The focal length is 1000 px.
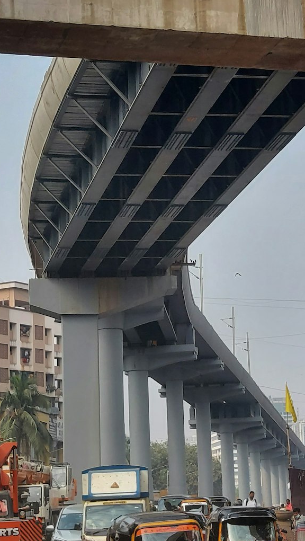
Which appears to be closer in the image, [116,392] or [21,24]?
[21,24]

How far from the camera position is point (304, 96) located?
26.0 meters

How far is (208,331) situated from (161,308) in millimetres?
20878

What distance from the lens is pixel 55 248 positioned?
41.4 m

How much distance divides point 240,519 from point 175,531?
448 centimetres

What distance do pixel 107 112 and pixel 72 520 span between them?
1158cm

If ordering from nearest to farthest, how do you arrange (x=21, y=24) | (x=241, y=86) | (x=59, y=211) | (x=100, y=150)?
(x=21, y=24) → (x=241, y=86) → (x=100, y=150) → (x=59, y=211)

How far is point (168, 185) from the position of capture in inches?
1307

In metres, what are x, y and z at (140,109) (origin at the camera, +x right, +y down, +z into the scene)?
(-0.31, -4.06, 25.25)

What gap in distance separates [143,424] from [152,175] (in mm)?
40141

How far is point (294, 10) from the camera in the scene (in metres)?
14.6

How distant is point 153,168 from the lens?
30235 millimetres

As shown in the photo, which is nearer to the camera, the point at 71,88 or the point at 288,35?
the point at 288,35

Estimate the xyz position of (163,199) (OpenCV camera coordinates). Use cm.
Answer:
(37, -241, 3401)

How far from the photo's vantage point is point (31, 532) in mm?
31435

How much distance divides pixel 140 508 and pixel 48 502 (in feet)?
72.7

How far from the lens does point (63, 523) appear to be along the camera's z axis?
28.5 m

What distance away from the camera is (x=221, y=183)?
1319 inches

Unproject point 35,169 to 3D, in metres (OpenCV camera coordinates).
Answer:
(-3.95, -3.39, 33.73)

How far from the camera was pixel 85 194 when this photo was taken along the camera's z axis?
32718mm

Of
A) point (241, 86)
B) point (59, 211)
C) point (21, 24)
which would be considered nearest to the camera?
point (21, 24)

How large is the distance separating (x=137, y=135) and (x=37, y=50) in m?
13.6

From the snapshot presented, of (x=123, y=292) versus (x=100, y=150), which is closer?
(x=100, y=150)
